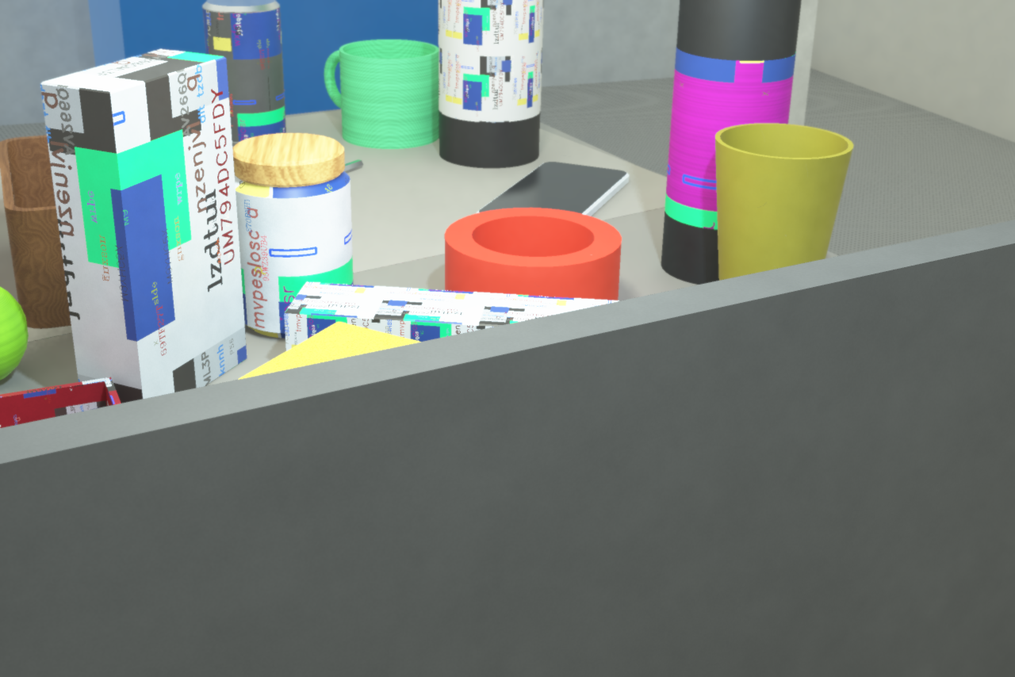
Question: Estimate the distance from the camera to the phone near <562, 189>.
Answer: 1021 millimetres.

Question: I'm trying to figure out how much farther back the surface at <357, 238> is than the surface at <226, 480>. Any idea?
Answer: 567 millimetres.

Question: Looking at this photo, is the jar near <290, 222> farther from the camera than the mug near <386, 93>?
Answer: No.

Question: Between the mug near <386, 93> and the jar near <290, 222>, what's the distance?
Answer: 422 millimetres.

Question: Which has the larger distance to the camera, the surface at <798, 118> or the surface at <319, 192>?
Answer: The surface at <798, 118>.

